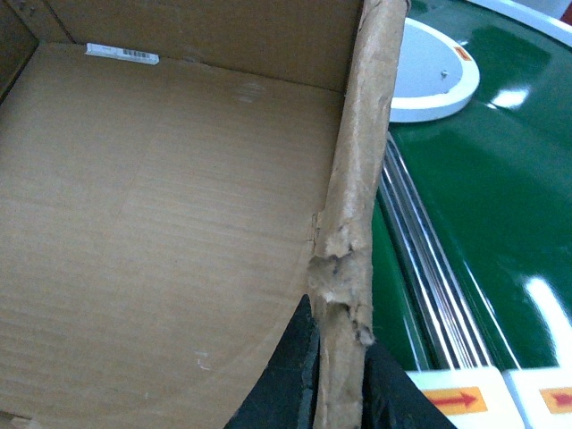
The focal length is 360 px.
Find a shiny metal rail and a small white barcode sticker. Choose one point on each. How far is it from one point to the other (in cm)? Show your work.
Shiny metal rail: at (425, 268), depth ~ 50.0 cm
Small white barcode sticker: at (122, 54), depth ~ 32.7 cm
Difference in the image plane ~ 40.9 cm
Depth difference = 50.0 - 32.7 = 17.3 cm
Distance = sqrt(difference in the image plane**2 + depth difference**2) = sqrt(40.9**2 + 17.3**2) = 44.4 cm
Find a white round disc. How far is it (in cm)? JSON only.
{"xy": [433, 76], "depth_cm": 99.1}
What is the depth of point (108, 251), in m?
0.26
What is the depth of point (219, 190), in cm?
28.1
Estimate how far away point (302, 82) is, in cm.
31.8
